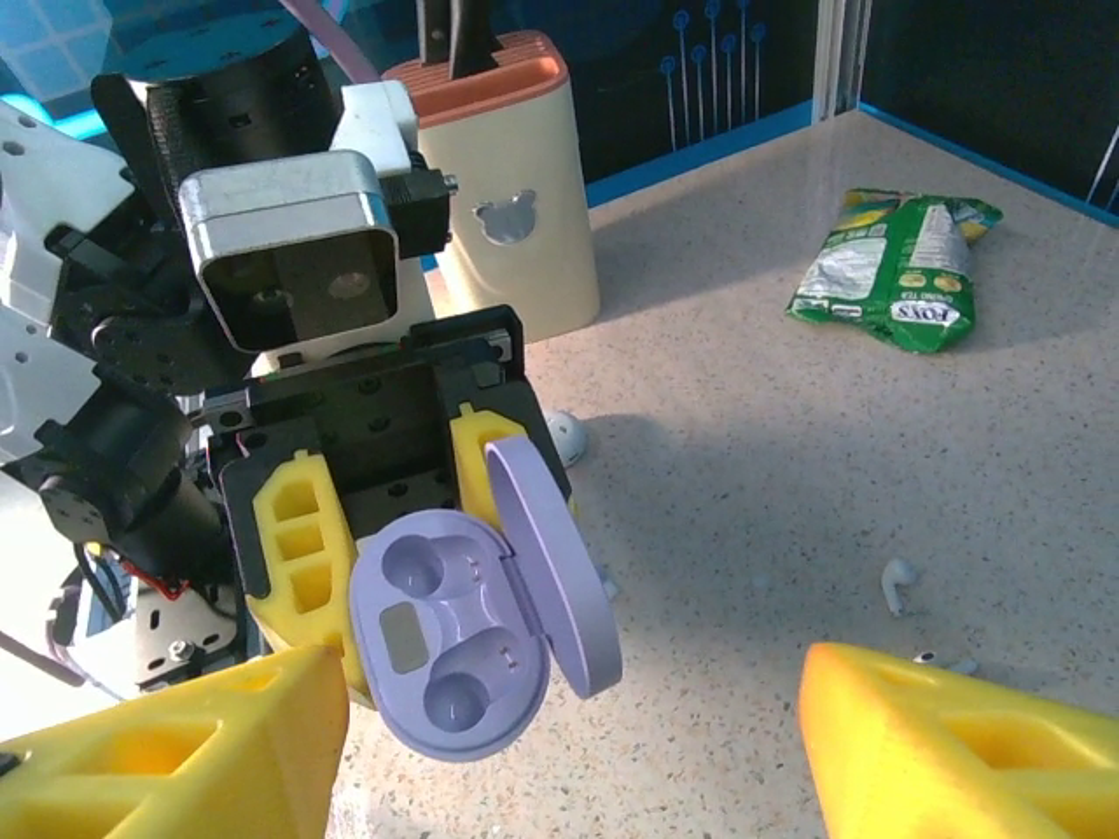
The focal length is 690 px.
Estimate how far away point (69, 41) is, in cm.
52.2
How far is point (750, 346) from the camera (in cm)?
53.2
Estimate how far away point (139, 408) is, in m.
0.40
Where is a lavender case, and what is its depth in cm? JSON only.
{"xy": [460, 607], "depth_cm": 15.7}
